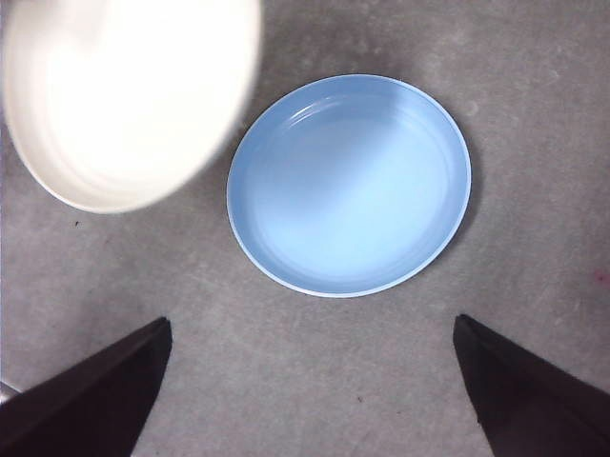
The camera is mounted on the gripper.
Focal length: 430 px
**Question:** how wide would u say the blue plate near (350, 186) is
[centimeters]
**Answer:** Maybe 19.9 centimeters.

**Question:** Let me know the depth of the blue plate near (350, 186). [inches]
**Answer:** It's about 14.6 inches away.

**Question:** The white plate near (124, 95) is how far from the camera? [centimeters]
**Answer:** About 30.3 centimeters from the camera.

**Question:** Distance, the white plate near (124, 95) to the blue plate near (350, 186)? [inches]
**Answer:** Straight line: 7.4 inches.

